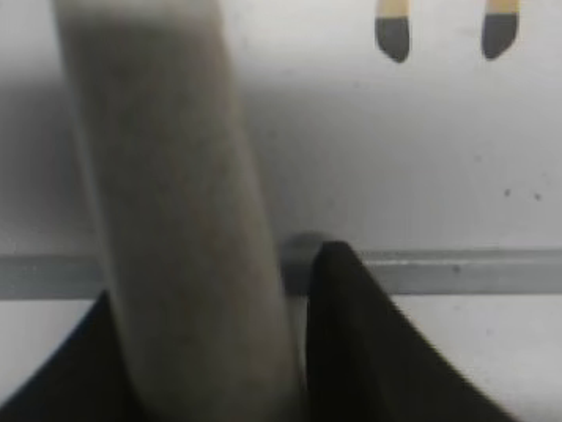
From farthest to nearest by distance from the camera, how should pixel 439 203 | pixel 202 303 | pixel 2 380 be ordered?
pixel 2 380
pixel 439 203
pixel 202 303

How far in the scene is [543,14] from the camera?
112 millimetres

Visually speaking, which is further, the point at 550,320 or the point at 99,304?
the point at 550,320

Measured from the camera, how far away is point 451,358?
0.458 feet

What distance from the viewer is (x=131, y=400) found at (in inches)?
3.40

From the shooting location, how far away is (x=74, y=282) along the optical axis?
13.1 centimetres

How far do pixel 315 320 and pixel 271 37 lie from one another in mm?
42

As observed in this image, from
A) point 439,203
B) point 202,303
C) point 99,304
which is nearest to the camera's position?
point 202,303

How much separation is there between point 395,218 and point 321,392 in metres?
0.030

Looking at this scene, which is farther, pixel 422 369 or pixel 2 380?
pixel 2 380

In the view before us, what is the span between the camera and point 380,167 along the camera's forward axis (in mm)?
121

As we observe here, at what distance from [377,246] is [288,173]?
1.9 centimetres

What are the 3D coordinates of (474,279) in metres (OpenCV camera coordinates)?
(0.032, 0.011, 0.130)

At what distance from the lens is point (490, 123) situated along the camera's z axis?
4.64 inches

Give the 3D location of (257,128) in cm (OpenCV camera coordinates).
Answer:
(-0.4, -1.3, 11.9)

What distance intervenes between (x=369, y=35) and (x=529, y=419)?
77 millimetres

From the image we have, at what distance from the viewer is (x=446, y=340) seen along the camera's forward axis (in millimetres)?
138

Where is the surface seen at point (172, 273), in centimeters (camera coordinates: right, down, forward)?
(-1.1, 0.6, 7.6)

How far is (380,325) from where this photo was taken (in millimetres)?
97

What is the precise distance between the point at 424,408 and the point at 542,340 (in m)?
0.066

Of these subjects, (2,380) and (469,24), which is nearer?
(469,24)

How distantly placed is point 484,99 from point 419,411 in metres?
0.055

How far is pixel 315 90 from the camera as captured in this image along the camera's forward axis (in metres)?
0.116
